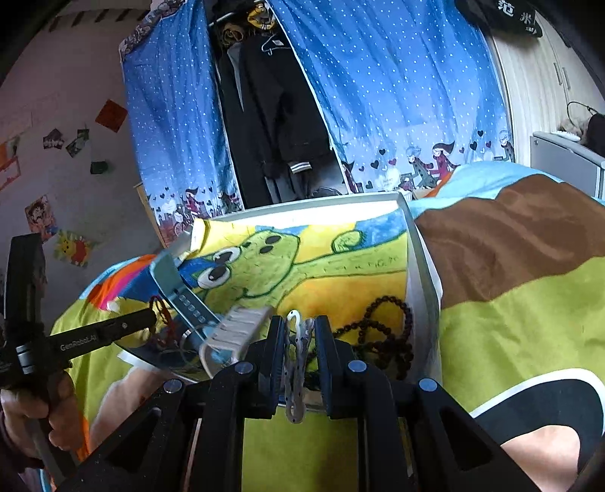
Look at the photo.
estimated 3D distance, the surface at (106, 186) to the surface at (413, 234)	244.8 centimeters
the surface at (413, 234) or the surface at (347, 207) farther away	the surface at (347, 207)
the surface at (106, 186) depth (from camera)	154.4 centimeters
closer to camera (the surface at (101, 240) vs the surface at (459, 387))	the surface at (459, 387)
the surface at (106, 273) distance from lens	60.6 centimeters
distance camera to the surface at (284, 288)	23.4 centimeters
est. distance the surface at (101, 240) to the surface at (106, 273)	149.4 centimeters
